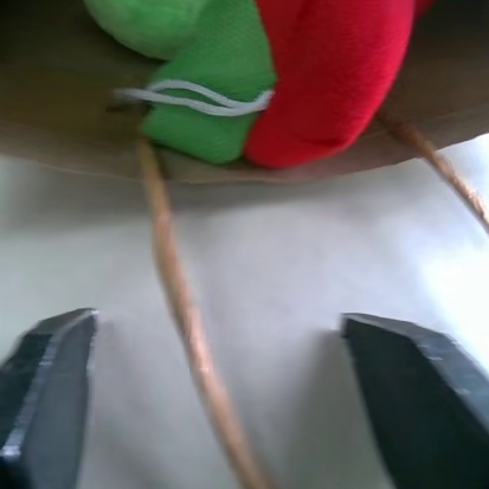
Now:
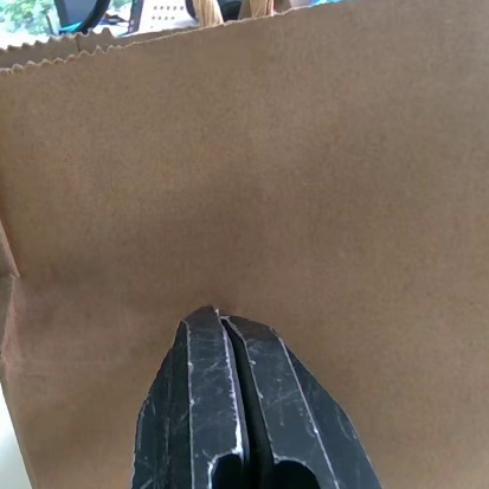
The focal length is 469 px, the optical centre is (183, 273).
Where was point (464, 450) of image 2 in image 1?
out of view
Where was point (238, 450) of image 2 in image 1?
on the gripper
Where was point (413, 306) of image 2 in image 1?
out of view
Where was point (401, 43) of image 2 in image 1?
out of view
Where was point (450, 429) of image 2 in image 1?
out of view
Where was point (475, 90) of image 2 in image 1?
out of view
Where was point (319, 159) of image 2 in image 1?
out of view
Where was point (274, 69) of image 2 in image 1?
out of view
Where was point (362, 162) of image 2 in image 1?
out of view
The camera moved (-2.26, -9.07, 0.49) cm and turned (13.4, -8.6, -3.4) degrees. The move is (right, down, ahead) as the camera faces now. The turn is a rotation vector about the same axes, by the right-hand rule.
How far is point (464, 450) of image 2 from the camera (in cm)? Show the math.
Match in image 1: out of view, so can't triangulate
Depth ≈ 11.5 cm
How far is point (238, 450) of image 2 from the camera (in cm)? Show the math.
Match in image 1: it moves with the camera, so can't triangulate
Depth ≈ 5.9 cm
